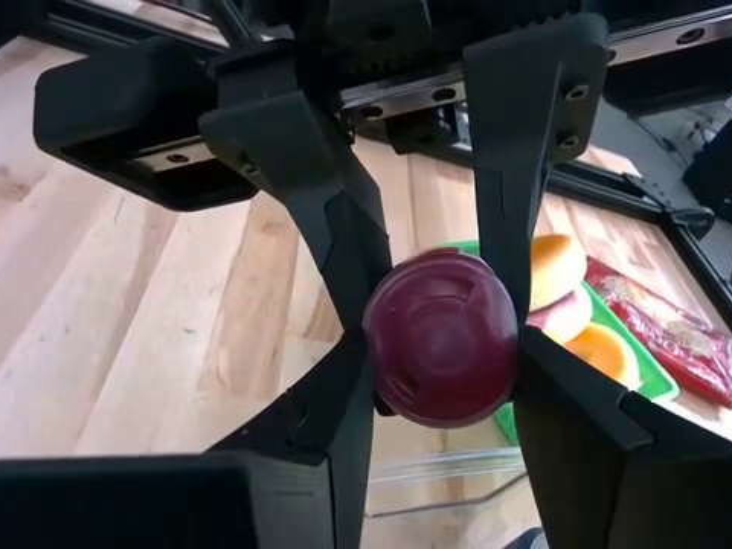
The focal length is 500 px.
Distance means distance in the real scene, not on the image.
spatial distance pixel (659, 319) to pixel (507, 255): 40.3 centimeters.
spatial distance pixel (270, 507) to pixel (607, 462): 4.2 centimeters.
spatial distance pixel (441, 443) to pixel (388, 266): 18.9 centimeters.
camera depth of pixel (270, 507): 4.5 centimeters.
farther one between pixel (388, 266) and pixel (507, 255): Pixel (388, 266).
